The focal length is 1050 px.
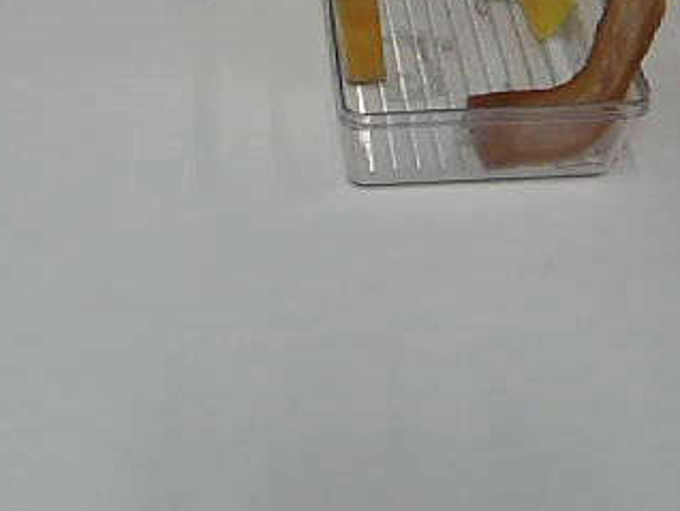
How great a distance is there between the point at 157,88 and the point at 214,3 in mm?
72

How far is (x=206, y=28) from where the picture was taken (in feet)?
1.801

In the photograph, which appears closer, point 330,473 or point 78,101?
point 330,473

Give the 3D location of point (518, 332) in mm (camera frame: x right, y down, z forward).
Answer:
(73, 31, 437)

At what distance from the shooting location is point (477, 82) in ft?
1.738

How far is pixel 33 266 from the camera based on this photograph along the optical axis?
0.447m

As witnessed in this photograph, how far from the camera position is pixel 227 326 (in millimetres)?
432

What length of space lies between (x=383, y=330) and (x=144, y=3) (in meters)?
0.242

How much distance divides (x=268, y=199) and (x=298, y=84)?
79 mm

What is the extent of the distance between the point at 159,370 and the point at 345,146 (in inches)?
5.68

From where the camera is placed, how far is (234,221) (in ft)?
1.532

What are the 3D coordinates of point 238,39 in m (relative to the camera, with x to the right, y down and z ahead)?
(-0.053, -0.113, 0.544)

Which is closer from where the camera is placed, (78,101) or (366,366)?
(366,366)

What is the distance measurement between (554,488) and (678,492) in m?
0.044

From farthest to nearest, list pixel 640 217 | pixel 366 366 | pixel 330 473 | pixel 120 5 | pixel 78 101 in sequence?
pixel 120 5 → pixel 78 101 → pixel 640 217 → pixel 366 366 → pixel 330 473

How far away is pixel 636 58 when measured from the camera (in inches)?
18.25

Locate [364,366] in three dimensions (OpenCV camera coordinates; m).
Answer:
(0.010, 0.044, 0.422)

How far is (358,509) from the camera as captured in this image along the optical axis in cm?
38.5

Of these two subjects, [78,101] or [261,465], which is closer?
[261,465]

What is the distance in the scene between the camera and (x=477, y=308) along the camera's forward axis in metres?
0.443

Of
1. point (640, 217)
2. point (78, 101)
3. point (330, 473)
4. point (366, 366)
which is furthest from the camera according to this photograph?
point (78, 101)

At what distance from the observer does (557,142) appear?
1.564 feet

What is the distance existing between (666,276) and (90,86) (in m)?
0.284
